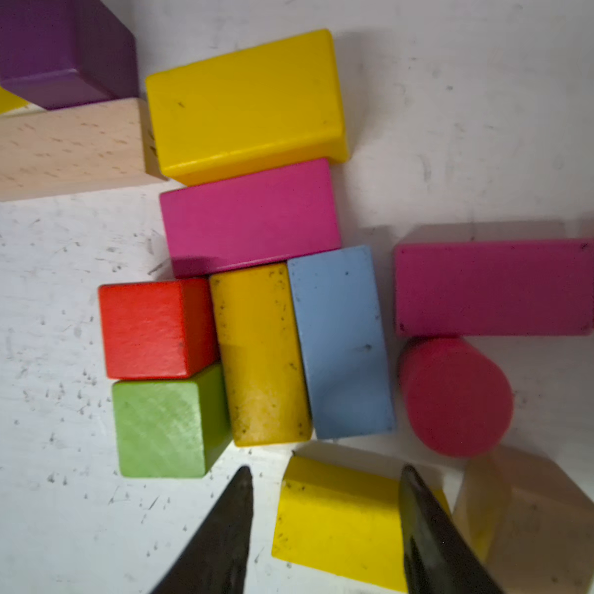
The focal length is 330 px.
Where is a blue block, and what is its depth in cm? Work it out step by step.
Position in the image: (333, 277)
Edges: (328, 252), (357, 435)
Apparent size = sqrt((357 - 328)^2 + (435 - 252)^2) = 185 px
True size ≈ 5.9 cm
Distance = focal length * true size / apparent size = 330 * 5.9 / 185 = 10.5 cm
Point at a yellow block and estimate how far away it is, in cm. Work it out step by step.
Position in the image: (244, 110)
Edges: (153, 123), (340, 94)
Apparent size = sqrt((340 - 153)^2 + (123 - 94)^2) = 189 px
True size ≈ 5.7 cm
Distance = focal length * true size / apparent size = 330 * 5.7 / 189 = 10.0 cm
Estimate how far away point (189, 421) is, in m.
0.105
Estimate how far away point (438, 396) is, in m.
0.095
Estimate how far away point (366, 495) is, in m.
0.117
